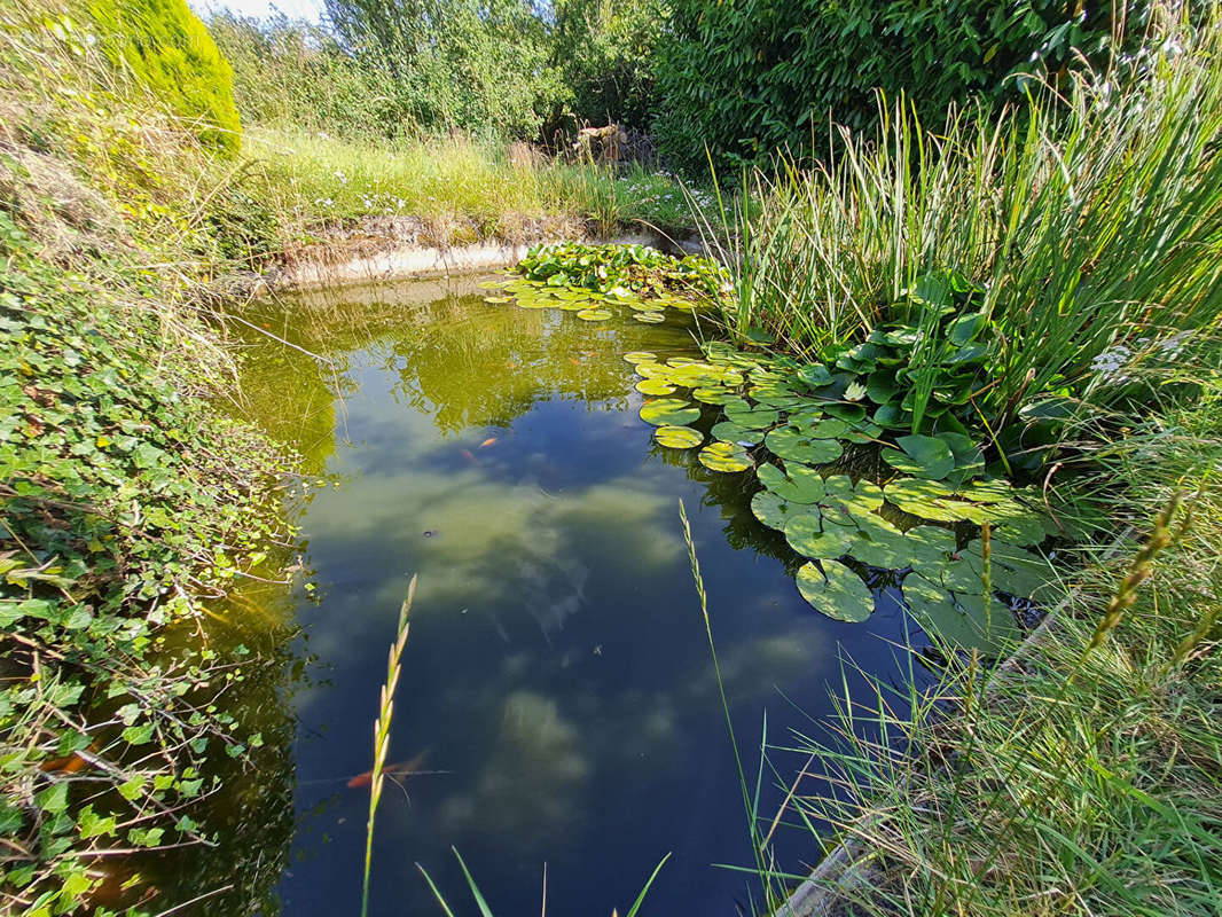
**Question:** The lily pad at column 836, row 592 length? I need it in inches. A rough figure will do.
**Answer:** 7 in

**Question:** I want to know how far the lily pad at column 836, row 592 is from the camera. I need it in inches. A rough figure will do.
**Answer:** 46 in

